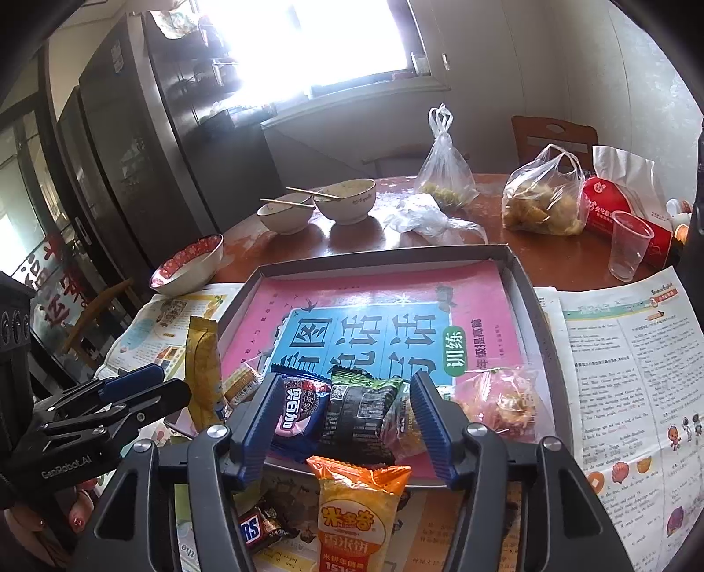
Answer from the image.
Q: Looking from the camera, how much further away is pixel (324, 120) than pixel (266, 239)? A rough figure will do.
A: About 0.54 meters
Q: I need to know which is nearer the camera, pixel (546, 214) or pixel (494, 203).
A: Pixel (546, 214)
Q: Under 0.59 meters from the camera, pixel (281, 280)? Reply YES or NO.
A: YES
Q: Range to pixel (269, 491)? A rough figure will do.
A: About 0.16 meters
